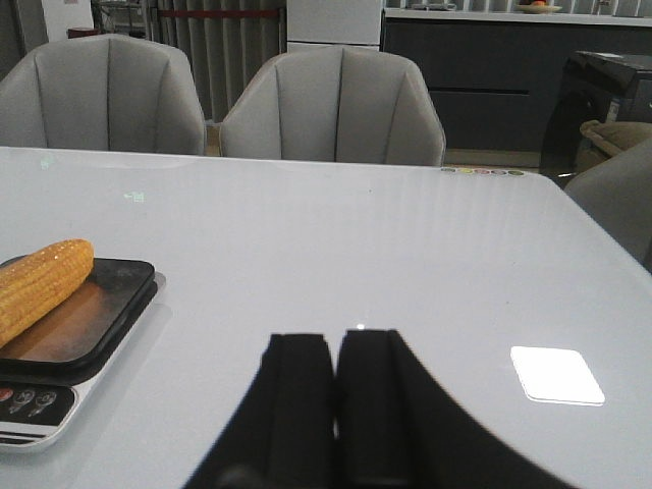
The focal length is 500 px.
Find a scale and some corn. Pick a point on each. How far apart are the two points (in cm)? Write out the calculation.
Scale: at (55, 362), depth ≈ 33.4 cm
Corn: at (37, 282), depth ≈ 36.3 cm
Gap in the image plane ≈ 5.7 cm
Depth gap = 36.3 - 33.4 = 2.9 cm
Total distance = sqrt(gap in the image plane^2 + depth gap^2) = sqrt(5.7^2 + 2.9^2) = 6.4 cm
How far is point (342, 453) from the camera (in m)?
0.078
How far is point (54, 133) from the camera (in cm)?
115.0
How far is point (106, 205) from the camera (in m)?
0.681
